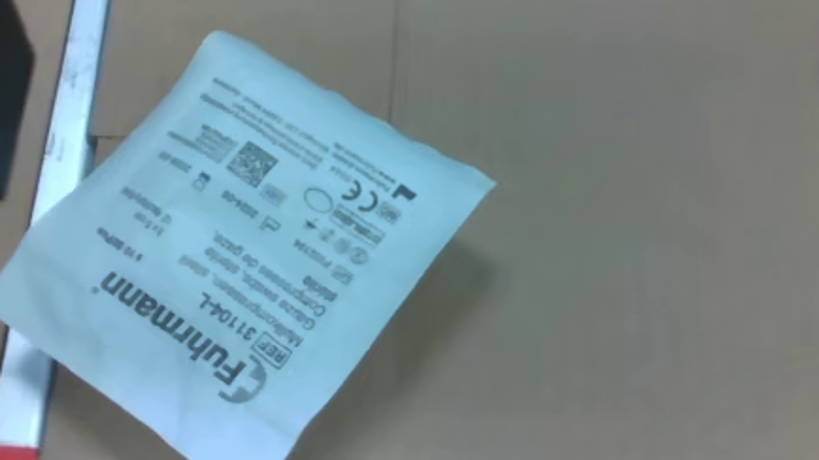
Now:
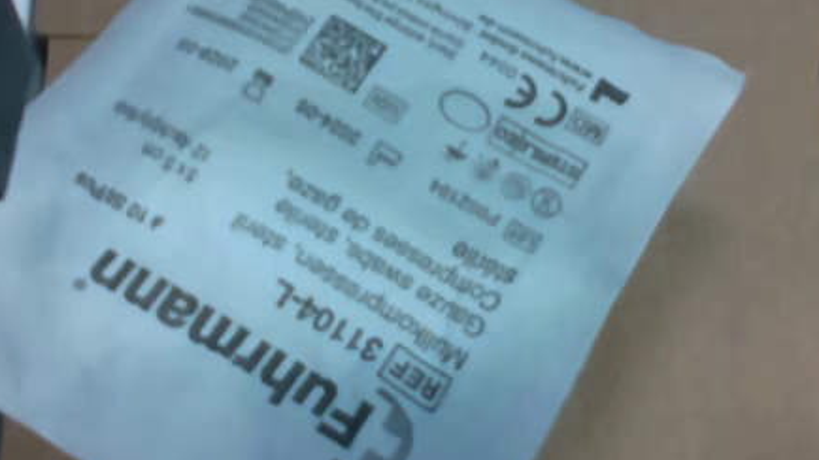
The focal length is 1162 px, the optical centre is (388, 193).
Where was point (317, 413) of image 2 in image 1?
[215, 366]
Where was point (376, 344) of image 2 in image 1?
[252, 331]
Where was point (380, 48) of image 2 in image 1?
[273, 161]
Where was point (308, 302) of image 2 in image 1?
[217, 306]
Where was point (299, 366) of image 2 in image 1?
[208, 341]
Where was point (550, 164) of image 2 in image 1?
[363, 234]
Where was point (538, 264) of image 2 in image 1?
[349, 291]
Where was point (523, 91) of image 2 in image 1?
[353, 190]
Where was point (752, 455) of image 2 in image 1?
[495, 409]
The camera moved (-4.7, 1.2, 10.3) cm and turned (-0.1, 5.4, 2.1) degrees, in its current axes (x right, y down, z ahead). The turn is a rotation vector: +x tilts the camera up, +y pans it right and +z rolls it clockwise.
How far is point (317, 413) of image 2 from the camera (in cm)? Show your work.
In image 1: (215, 366)
Lens distortion: small
With the camera's turn undone = (215, 366) rotated by (0.1, -5.4, -2.1) degrees = (108, 375)
Parallax in x = 108 - 317 = -209 px
Pixels from centre = 108 - 388 = -280 px
Depth = (focal length * move right - pixels from centre * move ahead) / parallax = (1162 * (-4.7) - (-280) * 10.3) / (-209) = (-5461.4 - (-2884)) / (-209) = -2577.4 / (-209) = 12.3 cm
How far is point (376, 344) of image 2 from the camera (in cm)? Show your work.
In image 1: (252, 331)
Lens distortion: small
With the camera's turn undone = (252, 331) rotated by (0.1, -5.4, -2.1) degrees = (145, 338)
Parallax in x = 145 - 376 = -231 px
Pixels from centre = 145 - 388 = -243 px
Depth = (focal length * move right - pixels from centre * move ahead) / parallax = (1162 * (-4.7) - (-243) * 10.3) / (-231) = (-5461.4 - (-2502.9)) / (-231) = -2958.5 / (-231) = 12.8 cm
